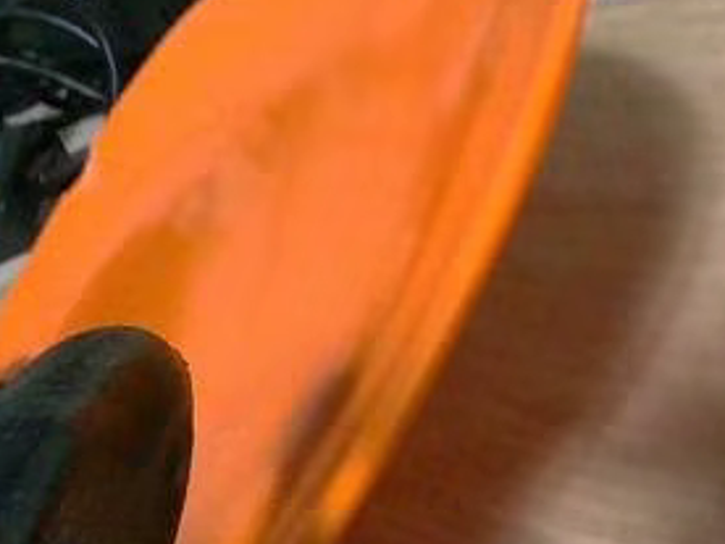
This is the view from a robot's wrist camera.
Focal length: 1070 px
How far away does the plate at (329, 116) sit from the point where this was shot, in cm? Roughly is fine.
I'd say 23 centimeters.

